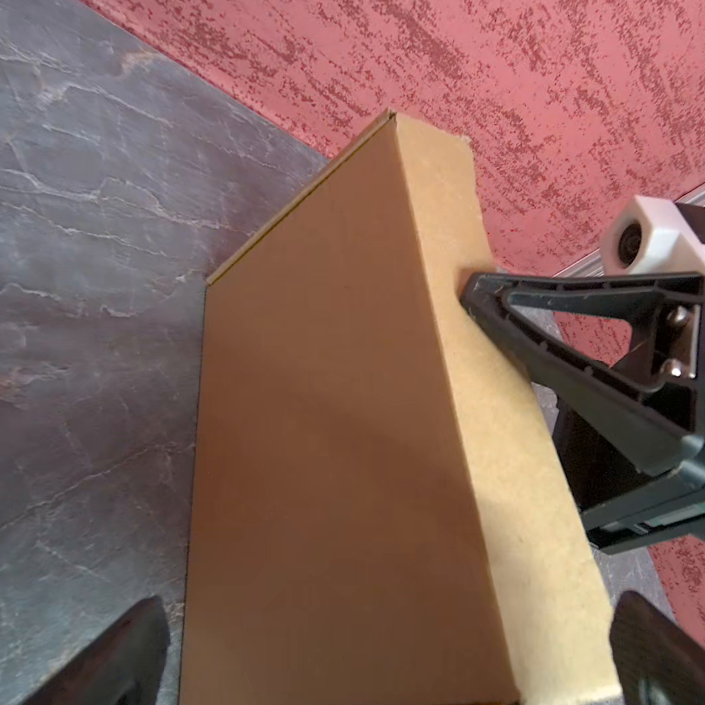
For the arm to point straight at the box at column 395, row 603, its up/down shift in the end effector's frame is 2.4 centimetres down.
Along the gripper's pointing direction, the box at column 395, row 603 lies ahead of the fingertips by 2.3 centimetres.
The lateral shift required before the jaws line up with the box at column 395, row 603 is 0.3 centimetres right.
